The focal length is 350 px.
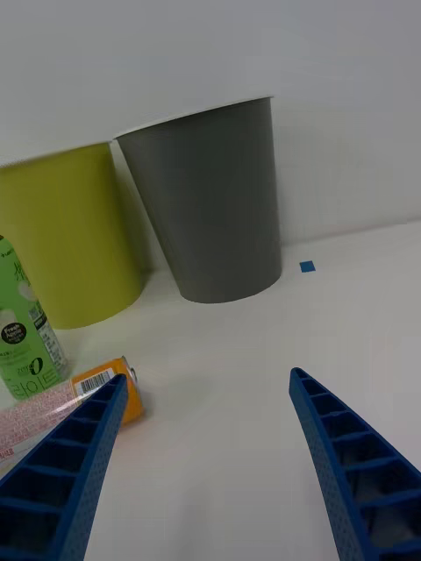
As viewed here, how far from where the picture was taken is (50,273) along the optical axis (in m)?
0.447

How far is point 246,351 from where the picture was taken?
349 mm

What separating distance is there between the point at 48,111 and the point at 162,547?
572mm

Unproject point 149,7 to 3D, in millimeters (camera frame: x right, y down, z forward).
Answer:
(-80, -368, 457)

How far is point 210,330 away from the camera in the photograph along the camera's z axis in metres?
0.402

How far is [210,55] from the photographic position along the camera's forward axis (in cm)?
47.7

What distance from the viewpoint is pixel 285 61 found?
476 mm

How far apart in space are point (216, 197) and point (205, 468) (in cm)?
27.2

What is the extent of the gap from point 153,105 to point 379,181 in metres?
0.370

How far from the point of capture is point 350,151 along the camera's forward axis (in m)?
0.525

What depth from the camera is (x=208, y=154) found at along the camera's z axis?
365mm

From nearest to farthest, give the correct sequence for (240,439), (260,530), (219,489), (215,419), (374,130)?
(260,530) → (219,489) → (240,439) → (215,419) → (374,130)

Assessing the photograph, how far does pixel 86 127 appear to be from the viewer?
53.0 cm

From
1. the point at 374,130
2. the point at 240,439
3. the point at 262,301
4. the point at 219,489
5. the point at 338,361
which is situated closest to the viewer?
the point at 219,489

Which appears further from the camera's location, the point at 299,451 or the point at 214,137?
the point at 214,137

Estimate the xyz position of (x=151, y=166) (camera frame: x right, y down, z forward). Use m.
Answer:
(-0.065, -0.128, 0.384)

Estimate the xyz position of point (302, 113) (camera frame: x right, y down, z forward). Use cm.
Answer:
(13.7, -24.8, 50.5)

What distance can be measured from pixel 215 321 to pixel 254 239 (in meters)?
0.112

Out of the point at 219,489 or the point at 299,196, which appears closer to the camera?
the point at 219,489

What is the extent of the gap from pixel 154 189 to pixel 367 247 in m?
0.322

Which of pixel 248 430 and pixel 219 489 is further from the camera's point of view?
pixel 248 430

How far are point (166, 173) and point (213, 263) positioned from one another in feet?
0.397

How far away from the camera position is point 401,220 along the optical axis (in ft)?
1.865
